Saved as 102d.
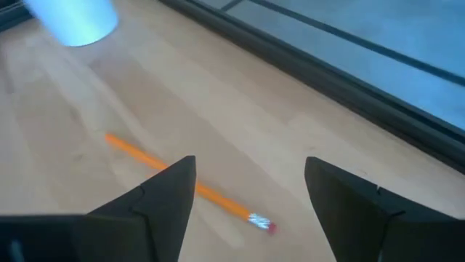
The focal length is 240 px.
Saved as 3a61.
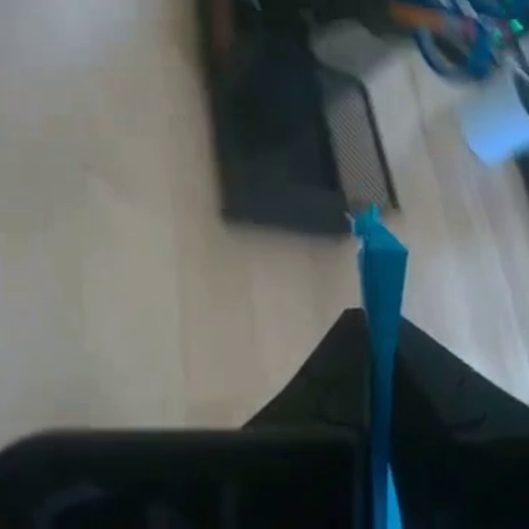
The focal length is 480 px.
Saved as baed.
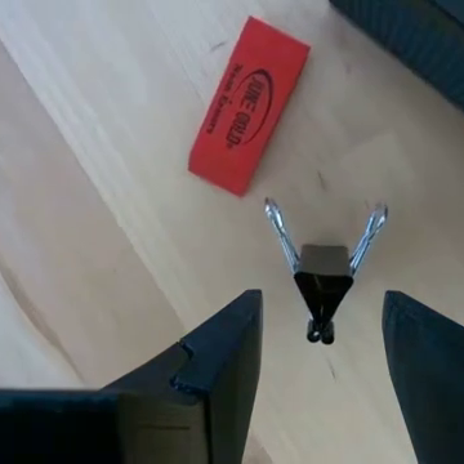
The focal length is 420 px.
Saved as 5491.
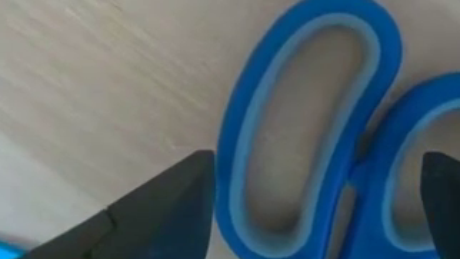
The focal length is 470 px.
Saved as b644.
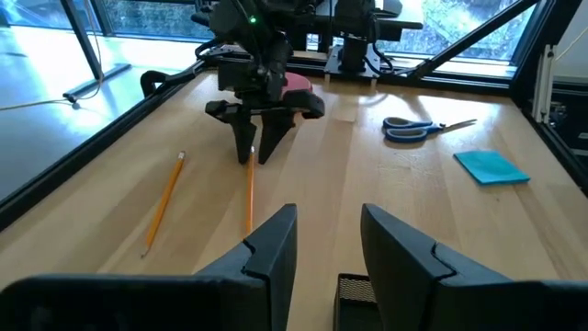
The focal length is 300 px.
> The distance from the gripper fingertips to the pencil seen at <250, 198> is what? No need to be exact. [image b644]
30 centimetres
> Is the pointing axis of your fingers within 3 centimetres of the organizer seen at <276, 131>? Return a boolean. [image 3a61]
false
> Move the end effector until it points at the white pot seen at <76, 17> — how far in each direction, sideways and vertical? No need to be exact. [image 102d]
left: 21 centimetres and up: 9 centimetres
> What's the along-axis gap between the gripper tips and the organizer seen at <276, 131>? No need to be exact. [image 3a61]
25 centimetres
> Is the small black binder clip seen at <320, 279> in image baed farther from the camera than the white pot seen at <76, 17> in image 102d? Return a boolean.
false
